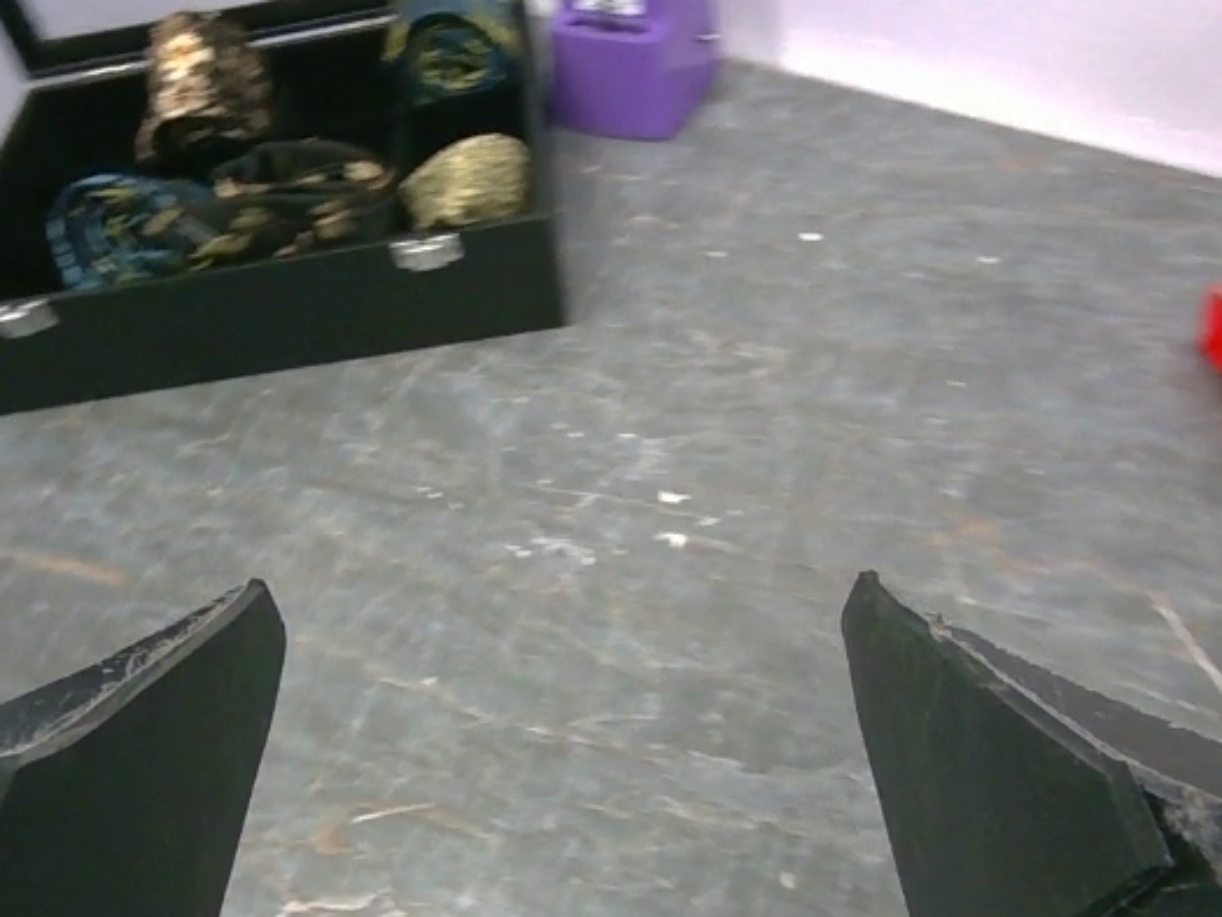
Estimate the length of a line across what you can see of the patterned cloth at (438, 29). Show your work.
Actual size ~ 7.8 cm
Opposite edges: (385, 40), (510, 15)
Size in pixels = sqrt((510 - 385)**2 + (40 - 15)**2) = 127 px
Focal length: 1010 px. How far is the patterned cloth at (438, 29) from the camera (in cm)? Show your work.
Distance from the camera = focal length * actual size / size in pixels = 1010 * 7.8 / 127 = 62.0 cm
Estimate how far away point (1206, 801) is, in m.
0.072
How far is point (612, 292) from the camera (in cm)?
57.9
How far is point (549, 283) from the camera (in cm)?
53.9
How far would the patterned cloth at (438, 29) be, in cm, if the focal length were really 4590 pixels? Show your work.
Distance from the camera = focal length * actual size / size in pixels = 4590 * 7.8 / 127 = 281.9 cm
